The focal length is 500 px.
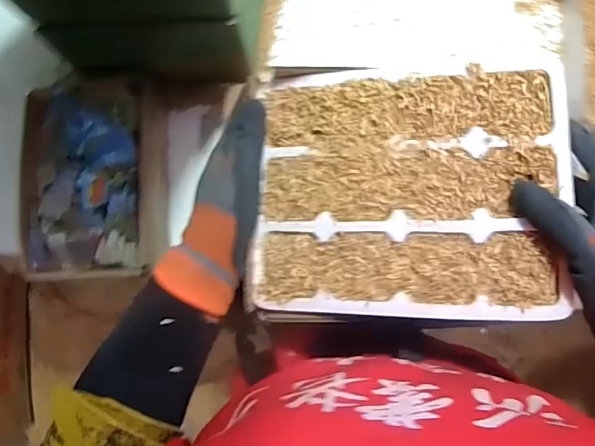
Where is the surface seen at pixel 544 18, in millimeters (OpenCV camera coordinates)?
(373, -323, 657)

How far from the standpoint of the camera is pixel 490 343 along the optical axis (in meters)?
1.400

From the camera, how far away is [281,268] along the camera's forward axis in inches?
15.02

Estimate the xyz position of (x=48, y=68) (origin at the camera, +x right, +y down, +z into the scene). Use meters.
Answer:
(-0.383, -0.207, 0.645)

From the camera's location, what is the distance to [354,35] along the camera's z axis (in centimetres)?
66.1

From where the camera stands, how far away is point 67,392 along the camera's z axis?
1.037 feet

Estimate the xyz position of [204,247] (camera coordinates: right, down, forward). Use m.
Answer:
(-0.067, 0.018, 0.351)

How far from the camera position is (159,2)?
0.455m

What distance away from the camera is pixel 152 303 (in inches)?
13.12

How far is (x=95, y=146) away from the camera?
559 mm

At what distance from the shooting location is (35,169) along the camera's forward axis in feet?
1.955

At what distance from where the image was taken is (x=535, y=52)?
2.130 ft
